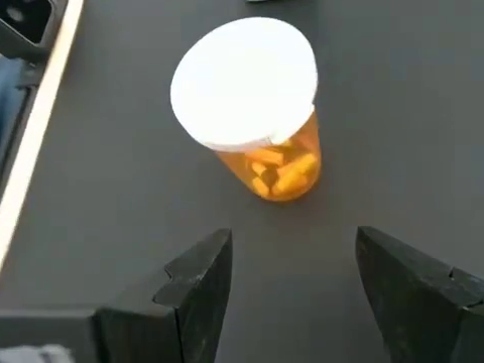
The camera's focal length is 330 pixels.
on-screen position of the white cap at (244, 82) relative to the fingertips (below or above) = above
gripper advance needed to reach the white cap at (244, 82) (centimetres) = 0.9
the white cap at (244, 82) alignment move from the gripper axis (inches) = left 0.6, up 1.9
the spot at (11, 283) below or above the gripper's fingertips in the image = below
